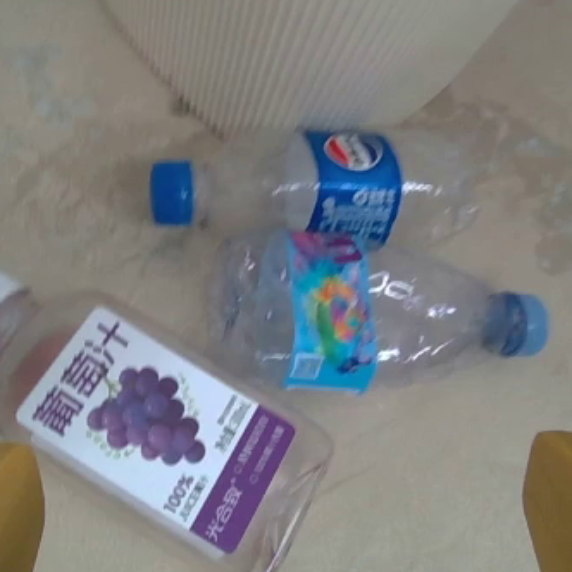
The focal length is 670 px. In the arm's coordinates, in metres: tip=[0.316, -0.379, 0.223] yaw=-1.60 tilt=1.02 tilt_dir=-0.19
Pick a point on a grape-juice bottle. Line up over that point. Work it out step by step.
Grape-juice bottle: at (142, 416)
Going straight down, the gripper lands at: (148, 570)
Offset right in the picture ≈ -0.010 m
Offset up in the picture ≈ 0.049 m
Picture right, in the arm's axes = (cos(yaw), sin(yaw)) = (cos(-1.60), sin(-1.60)) = (-0.029, -1.000)
Picture up, in the arm's axes = (-sin(yaw), cos(yaw)) = (1.000, -0.029)
Move = offset right × picture right + offset up × picture up = -0.010 × (-0.029, -1.000) + 0.049 × (1.000, -0.029) = (0.049, 0.009) m
Target = tip + move = (0.316, -0.379) + (0.049, 0.009) = (0.365, -0.370) m
Distance to move = √(0.049² + 0.009²) = 0.050 m
Lined up already (within 0.02 m)? 0.050 ≥ 0.02, so no
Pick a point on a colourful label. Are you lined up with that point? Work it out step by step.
Colourful label: at (364, 317)
Going straight down, the gripper lands at: (148, 570)
Offset right in the picture ≈ 0.076 m
Offset up in the picture ≈ 0.093 m
Picture right, in the arm's axes = (cos(yaw), sin(yaw)) = (cos(-1.60), sin(-1.60)) = (-0.029, -1.000)
Picture up, in the arm's axes = (-sin(yaw), cos(yaw)) = (1.000, -0.029)
Move = offset right × picture right + offset up × picture up = 0.076 × (-0.029, -1.000) + 0.093 × (1.000, -0.029) = (0.091, -0.079) m
Target = tip + move = (0.316, -0.379) + (0.091, -0.079) = (0.407, -0.458) m
Distance to move = √(0.091² + (-0.079)²) = 0.121 m
Lined up (within 0.02 m)? 0.121 ≥ 0.02, so no
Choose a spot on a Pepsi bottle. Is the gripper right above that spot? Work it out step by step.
Pepsi bottle: at (335, 183)
Going straight down, the gripper lands at: (148, 570)
Offset right in the picture ≈ 0.064 m
Offset up in the picture ≈ 0.154 m
Picture right, in the arm's axes = (cos(yaw), sin(yaw)) = (cos(-1.60), sin(-1.60)) = (-0.029, -1.000)
Picture up, in the arm's axes = (-sin(yaw), cos(yaw)) = (1.000, -0.029)
Move = offset right × picture right + offset up × picture up = 0.064 × (-0.029, -1.000) + 0.154 × (1.000, -0.029) = (0.152, -0.068) m
Target = tip + move = (0.316, -0.379) + (0.152, -0.068) = (0.468, -0.447) m
Distance to move = √(0.152² + (-0.068)²) = 0.167 m
Lined up (within 0.02 m)? 0.167 ≥ 0.02, so no
